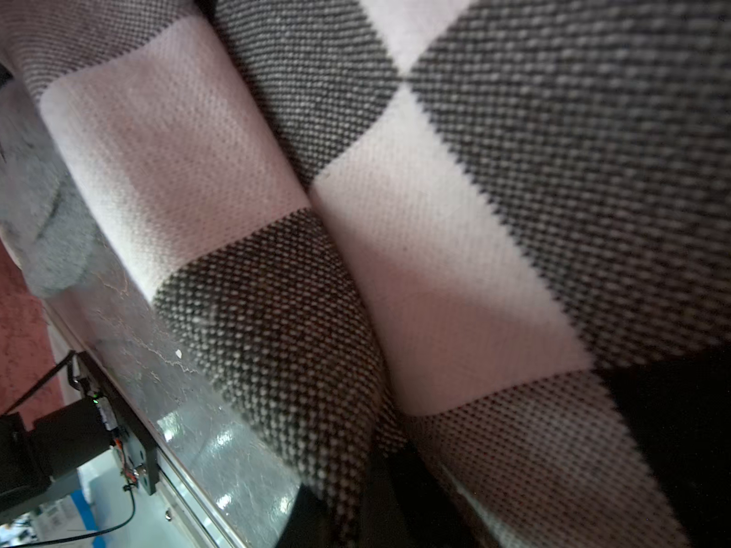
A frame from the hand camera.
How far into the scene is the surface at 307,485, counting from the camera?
approximately 0.068 metres

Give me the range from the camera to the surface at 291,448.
approximately 0.072 metres

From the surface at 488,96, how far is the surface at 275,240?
approximately 0.058 metres

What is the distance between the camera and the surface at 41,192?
approximately 0.222 metres

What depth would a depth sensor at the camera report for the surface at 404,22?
approximately 0.065 metres

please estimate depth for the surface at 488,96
approximately 0.063 metres

